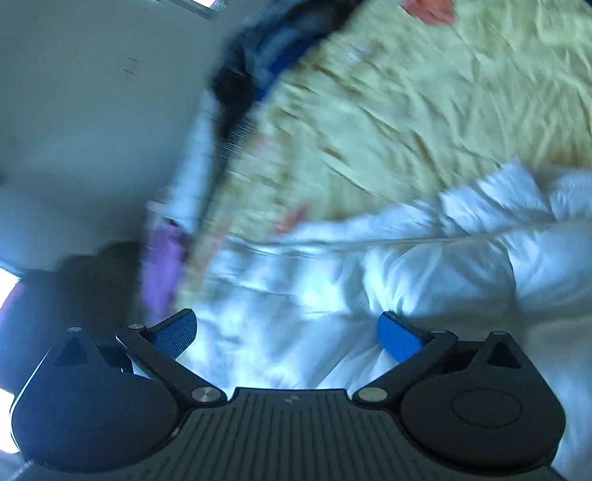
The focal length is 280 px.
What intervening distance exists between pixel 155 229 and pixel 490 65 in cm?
120.0

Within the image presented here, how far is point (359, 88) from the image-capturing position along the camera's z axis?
1.095ft

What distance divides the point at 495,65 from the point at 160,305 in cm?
95.3

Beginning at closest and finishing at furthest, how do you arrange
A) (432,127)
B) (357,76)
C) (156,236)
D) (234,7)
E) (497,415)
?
(497,415), (432,127), (357,76), (156,236), (234,7)

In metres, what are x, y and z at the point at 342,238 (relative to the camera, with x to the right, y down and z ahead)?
(0.043, -0.002, 0.260)

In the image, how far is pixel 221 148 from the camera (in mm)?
859

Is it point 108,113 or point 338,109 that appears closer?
point 338,109

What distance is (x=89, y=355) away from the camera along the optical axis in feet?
0.194

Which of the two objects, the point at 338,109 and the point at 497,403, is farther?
the point at 338,109

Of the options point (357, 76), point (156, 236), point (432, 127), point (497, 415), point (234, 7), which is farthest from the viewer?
point (234, 7)

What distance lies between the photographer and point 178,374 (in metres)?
0.063

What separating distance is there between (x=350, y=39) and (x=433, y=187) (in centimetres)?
36.9

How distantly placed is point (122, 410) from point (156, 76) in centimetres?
204.4

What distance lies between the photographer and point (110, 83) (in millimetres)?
1389

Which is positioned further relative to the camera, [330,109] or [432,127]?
[330,109]

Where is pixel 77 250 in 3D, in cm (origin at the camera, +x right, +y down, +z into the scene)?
(-182.5, 7.3, 184.8)

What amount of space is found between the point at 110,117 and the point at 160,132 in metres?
0.403

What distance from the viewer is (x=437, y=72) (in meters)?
0.234

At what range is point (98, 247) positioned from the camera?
1.912m

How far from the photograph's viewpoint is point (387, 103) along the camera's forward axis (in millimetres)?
283

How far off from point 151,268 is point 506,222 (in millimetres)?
1048

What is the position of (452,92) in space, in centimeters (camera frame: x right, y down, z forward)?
(15.0, -14.3, 21.4)

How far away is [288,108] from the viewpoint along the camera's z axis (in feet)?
1.529
